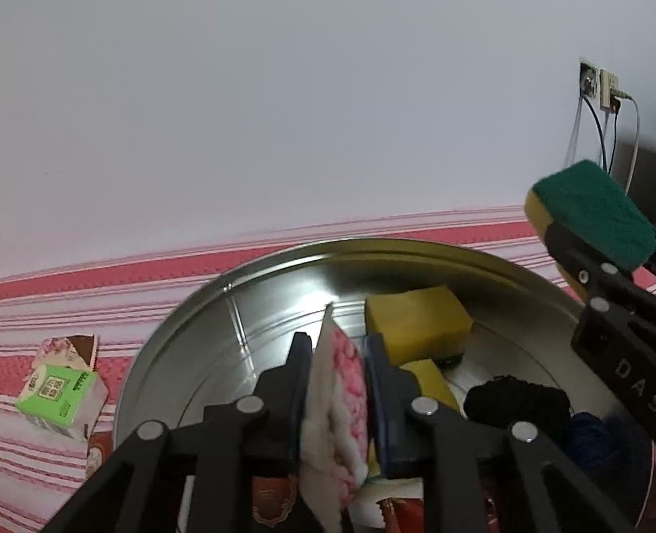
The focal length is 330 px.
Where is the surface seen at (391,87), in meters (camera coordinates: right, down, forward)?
(0.076, -0.217, 0.356)

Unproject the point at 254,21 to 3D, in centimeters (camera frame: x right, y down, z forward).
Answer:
(-8.6, -26.9, 28.7)

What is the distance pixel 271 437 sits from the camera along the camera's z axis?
0.236ft

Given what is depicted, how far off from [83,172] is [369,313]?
1.291ft

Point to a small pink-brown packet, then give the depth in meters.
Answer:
(70,350), 0.215 meters

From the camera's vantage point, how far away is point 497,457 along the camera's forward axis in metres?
0.061

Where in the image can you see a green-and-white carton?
(62, 393)

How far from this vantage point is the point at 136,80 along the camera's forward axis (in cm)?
29.4

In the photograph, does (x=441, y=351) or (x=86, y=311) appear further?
(x=86, y=311)

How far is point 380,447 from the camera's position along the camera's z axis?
0.230 feet

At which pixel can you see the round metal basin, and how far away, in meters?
(239, 312), 0.235 meters

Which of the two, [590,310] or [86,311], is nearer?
[590,310]

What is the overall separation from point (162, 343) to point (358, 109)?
33.1 cm

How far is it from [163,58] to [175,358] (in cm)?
32.2

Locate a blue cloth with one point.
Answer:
[589, 439]

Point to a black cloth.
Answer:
[513, 398]

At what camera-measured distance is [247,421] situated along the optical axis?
0.073 m

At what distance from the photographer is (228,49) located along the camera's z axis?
0.301 metres

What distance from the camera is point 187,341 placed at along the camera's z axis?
0.199 meters

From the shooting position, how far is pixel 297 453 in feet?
0.236

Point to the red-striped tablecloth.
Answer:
[24, 484]

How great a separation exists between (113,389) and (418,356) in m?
0.239

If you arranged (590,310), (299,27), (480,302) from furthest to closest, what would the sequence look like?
(299,27) → (480,302) → (590,310)
